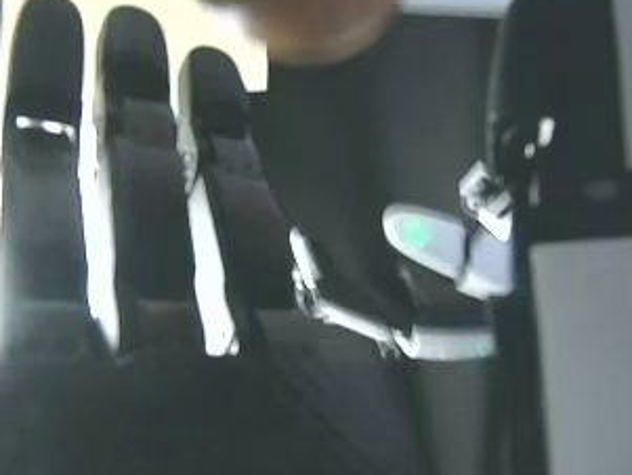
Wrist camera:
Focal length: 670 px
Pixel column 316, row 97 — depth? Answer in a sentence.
From the look of it, pixel column 316, row 97 is 83.3 cm from the camera.

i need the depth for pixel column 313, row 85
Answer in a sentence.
Relative to the camera, pixel column 313, row 85 sits at a depth of 83.4 cm.

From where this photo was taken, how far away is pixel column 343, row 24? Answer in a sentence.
From the look of it, pixel column 343, row 24 is 12.2 cm from the camera.

